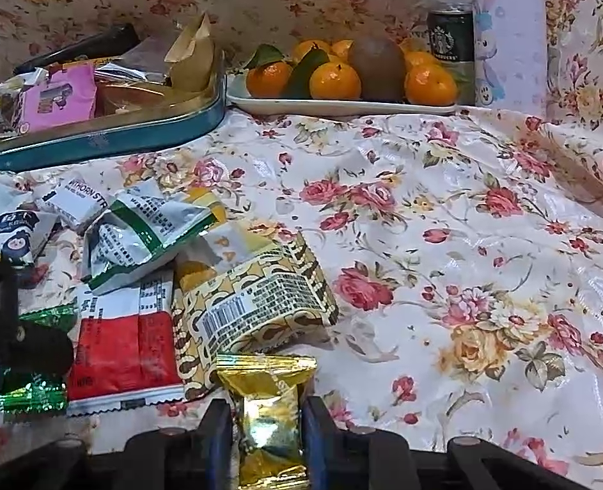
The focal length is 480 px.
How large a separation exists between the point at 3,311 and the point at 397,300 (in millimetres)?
156

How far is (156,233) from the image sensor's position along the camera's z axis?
207mm

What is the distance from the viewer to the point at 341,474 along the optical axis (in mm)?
88

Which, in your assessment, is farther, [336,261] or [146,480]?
[336,261]

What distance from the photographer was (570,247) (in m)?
0.230

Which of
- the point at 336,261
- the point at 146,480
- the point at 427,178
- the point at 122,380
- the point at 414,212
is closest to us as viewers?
the point at 146,480

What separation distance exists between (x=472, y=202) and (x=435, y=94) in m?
0.129

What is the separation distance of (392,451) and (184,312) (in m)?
0.128

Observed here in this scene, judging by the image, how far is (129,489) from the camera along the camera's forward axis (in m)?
0.065

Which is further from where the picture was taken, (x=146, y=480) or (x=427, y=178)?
(x=427, y=178)

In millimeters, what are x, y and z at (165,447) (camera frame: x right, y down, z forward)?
(-26, 39, 83)

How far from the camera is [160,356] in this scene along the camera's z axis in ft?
0.574

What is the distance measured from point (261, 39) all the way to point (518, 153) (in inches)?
11.39

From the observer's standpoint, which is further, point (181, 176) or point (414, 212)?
point (181, 176)

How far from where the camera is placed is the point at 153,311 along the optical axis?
0.634 feet

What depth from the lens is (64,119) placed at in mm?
335

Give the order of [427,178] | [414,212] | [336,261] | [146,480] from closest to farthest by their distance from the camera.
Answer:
[146,480] → [336,261] → [414,212] → [427,178]

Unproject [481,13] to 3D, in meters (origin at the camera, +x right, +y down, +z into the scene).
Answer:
(0.147, -0.190, 0.336)

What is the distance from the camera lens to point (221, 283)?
0.616ft

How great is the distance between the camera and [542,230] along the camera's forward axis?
0.797 feet

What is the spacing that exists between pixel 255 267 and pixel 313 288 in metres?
0.025

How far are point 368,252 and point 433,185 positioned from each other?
78mm

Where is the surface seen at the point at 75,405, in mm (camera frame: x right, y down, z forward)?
(-87, 60, 161)
